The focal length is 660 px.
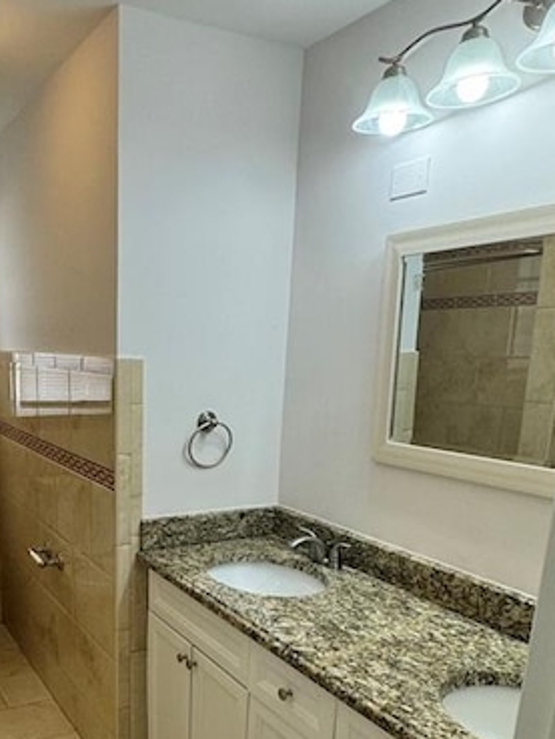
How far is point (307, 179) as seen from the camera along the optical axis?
2.36m

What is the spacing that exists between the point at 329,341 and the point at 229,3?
3.14 ft

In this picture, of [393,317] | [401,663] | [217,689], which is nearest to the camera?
[401,663]

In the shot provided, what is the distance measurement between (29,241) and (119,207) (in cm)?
88

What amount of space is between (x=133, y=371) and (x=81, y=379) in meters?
0.33

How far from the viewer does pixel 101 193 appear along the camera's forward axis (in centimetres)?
215

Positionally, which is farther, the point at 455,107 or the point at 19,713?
the point at 19,713

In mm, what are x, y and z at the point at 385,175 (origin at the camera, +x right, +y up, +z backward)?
(267, 496, -2104)

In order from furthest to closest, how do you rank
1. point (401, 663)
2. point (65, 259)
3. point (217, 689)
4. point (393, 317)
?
point (65, 259) > point (393, 317) > point (217, 689) > point (401, 663)

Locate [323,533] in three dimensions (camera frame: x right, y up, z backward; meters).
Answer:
(0.14, -0.55, -2.15)

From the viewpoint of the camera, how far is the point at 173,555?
2.05m

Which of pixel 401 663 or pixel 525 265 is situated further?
pixel 525 265

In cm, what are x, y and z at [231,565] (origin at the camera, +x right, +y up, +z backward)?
(-15, -64, -207)

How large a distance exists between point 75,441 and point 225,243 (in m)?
0.84

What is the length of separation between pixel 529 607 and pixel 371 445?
64 cm

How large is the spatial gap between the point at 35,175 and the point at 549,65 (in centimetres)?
178

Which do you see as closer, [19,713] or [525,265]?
[525,265]

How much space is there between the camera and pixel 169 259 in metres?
2.14

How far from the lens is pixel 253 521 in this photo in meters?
2.31

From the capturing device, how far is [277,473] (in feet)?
7.83

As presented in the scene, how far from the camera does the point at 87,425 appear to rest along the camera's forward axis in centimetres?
223

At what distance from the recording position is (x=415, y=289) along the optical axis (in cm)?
200

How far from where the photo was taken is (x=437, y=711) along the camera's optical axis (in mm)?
1207
